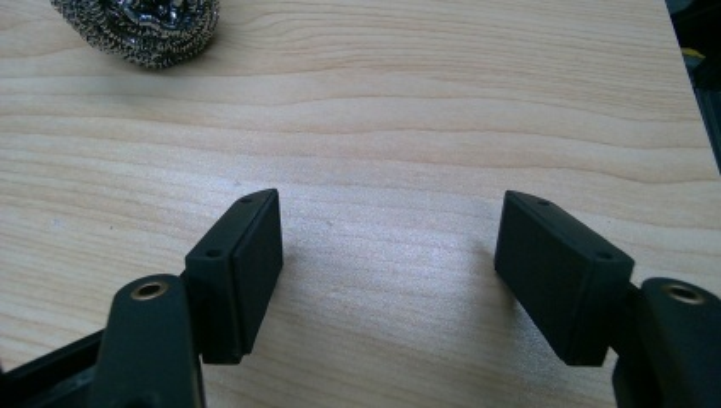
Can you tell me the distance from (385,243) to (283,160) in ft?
0.15

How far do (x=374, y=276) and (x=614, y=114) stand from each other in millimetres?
109

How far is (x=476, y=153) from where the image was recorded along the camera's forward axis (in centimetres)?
12.8

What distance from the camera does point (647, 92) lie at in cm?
14.2

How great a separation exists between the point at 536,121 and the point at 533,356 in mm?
82

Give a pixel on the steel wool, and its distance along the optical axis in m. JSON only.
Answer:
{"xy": [140, 26], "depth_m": 0.122}

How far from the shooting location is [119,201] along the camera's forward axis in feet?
0.39

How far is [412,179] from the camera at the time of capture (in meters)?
0.12

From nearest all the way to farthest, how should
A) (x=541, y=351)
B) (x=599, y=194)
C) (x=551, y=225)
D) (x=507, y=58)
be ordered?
1. (x=551, y=225)
2. (x=541, y=351)
3. (x=599, y=194)
4. (x=507, y=58)

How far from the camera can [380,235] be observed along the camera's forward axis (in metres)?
0.11

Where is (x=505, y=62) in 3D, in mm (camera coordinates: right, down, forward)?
(59, -57, 149)

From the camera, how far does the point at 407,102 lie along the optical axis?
13.8 centimetres

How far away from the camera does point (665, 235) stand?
0.11 meters

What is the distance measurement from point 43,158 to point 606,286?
164 millimetres

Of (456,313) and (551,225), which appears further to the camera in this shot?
(456,313)

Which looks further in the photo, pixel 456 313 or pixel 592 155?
pixel 592 155

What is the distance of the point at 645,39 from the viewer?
0.16 meters

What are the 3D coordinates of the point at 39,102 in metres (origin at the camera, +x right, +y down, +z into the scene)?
(-0.118, -0.037, 0.136)
